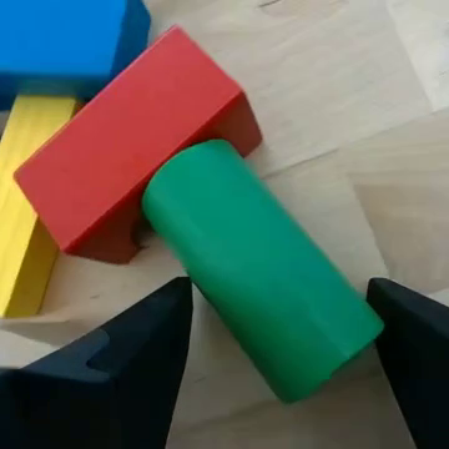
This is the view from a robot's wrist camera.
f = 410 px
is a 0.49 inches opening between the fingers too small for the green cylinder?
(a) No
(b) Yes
(b)
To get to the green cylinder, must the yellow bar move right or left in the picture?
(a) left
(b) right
(b)
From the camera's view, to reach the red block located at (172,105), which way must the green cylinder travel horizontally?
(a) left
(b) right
(a)
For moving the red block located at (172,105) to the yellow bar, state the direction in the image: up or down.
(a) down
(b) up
(a)
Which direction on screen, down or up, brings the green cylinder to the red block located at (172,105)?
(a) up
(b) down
(a)
